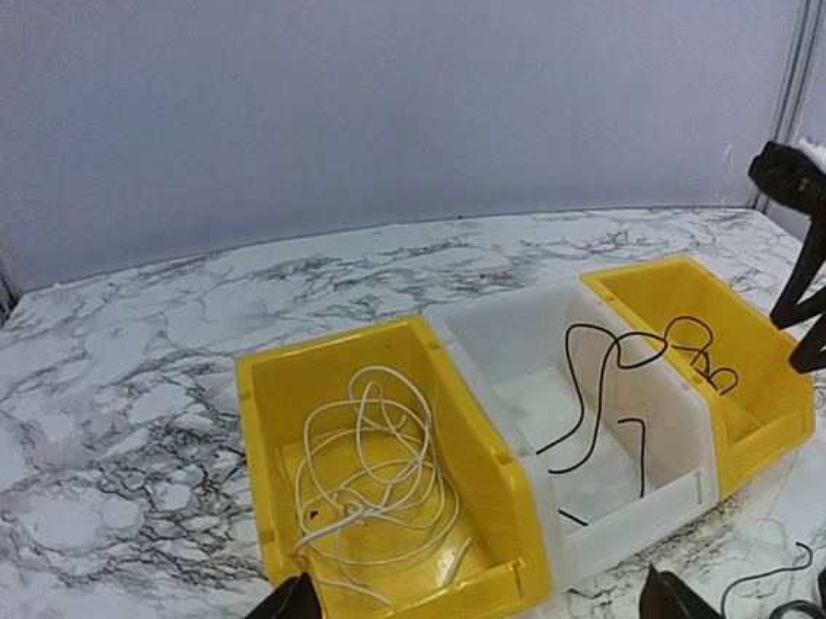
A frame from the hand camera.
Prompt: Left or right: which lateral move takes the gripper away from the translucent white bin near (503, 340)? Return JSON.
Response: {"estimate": "left"}

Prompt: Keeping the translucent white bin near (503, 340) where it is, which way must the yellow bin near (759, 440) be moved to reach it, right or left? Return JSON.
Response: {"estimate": "left"}

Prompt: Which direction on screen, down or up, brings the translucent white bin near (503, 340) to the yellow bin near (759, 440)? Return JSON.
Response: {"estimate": "down"}

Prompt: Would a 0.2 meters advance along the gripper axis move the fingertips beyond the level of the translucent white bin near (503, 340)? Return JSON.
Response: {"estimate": false}

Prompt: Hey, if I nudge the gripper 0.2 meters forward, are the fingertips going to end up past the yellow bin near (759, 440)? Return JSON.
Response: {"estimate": true}

